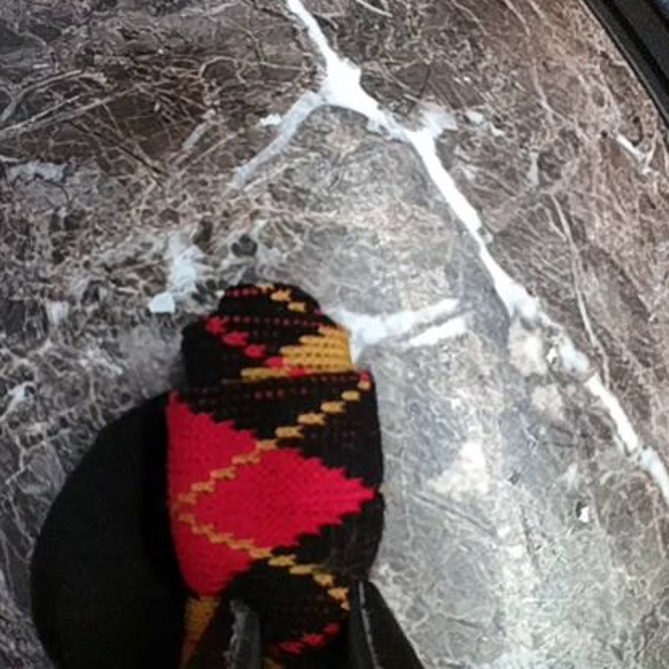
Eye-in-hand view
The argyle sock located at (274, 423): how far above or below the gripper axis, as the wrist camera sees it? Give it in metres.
Approximately 0.038 m up.
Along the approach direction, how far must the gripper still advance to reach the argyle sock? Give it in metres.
Approximately 0.007 m.
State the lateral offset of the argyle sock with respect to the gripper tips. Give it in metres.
Roughly 0.005 m left for the argyle sock.
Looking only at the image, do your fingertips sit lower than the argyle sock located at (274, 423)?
Yes.
